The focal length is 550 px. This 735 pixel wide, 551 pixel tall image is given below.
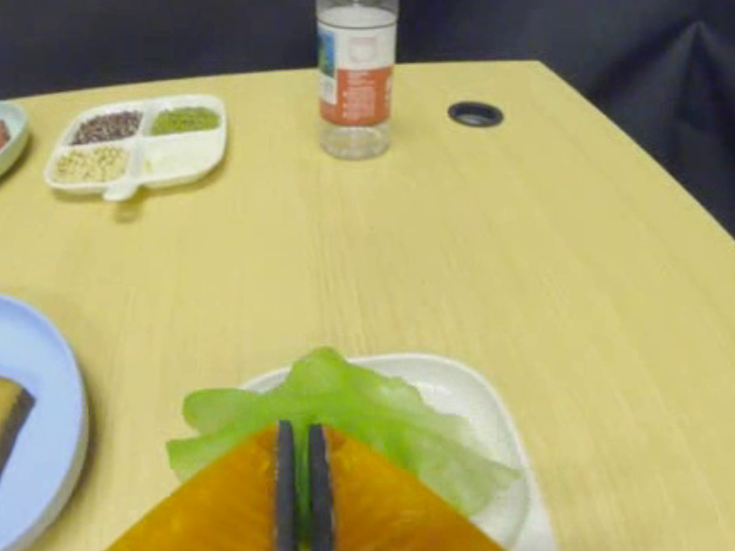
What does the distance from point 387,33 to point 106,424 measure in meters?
0.355

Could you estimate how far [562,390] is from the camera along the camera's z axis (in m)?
0.273

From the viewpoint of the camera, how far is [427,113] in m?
0.520

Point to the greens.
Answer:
(341, 412)

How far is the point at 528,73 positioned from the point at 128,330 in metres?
0.565

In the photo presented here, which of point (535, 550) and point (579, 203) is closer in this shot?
point (535, 550)

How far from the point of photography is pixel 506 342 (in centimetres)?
30.0

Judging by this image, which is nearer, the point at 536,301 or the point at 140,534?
the point at 140,534

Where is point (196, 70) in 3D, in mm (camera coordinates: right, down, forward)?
(-238, -325, 689)

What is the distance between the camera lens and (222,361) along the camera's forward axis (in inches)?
11.28

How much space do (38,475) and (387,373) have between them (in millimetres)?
179

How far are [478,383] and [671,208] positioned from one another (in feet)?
0.916

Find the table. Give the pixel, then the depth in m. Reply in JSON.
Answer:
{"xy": [579, 286], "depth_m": 0.338}

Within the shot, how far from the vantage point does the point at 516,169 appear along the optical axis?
0.448 m

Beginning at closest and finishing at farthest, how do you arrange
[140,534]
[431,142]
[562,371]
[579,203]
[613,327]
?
[140,534]
[562,371]
[613,327]
[579,203]
[431,142]

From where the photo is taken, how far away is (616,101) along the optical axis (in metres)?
0.850

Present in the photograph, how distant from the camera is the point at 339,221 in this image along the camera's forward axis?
384 millimetres

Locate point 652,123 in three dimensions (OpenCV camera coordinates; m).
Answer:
(0.531, -0.296, 0.872)

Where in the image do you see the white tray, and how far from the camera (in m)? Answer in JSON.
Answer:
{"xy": [485, 405], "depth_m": 0.249}

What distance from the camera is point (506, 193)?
418 mm
